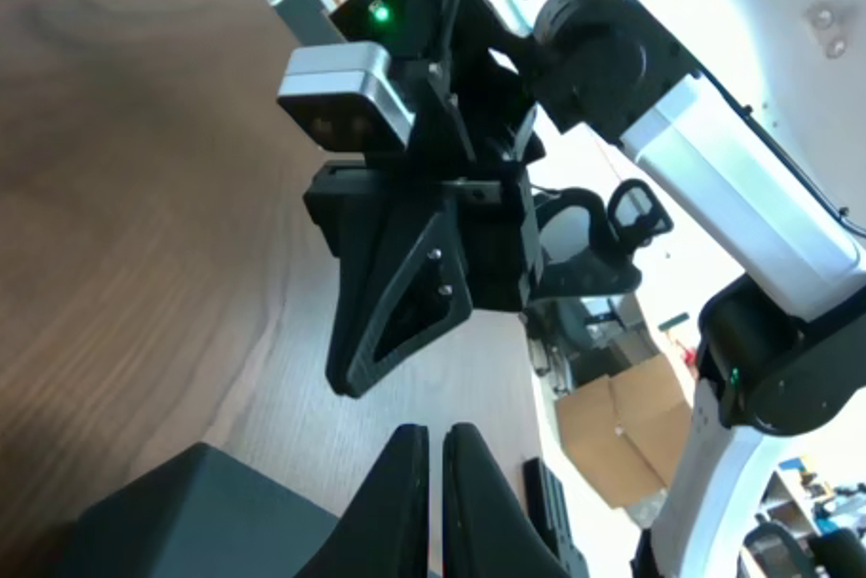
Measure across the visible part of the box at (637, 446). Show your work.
True size ~ 66.3 cm
Edge pixels: (604, 380), (658, 488)
Size in pixels = sqrt((658 - 604)**2 + (488 - 380)**2) = 121 px
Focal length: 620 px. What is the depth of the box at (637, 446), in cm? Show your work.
Distance from the camera = focal length * true size / size in pixels = 620 * 66.3 / 121 = 339.7 cm
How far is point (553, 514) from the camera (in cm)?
71.1
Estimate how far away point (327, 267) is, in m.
0.600
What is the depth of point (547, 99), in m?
0.303
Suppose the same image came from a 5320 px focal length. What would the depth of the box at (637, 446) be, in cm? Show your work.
Distance from the camera = focal length * true size / size in pixels = 5320 * 66.3 / 121 = 2915.0 cm
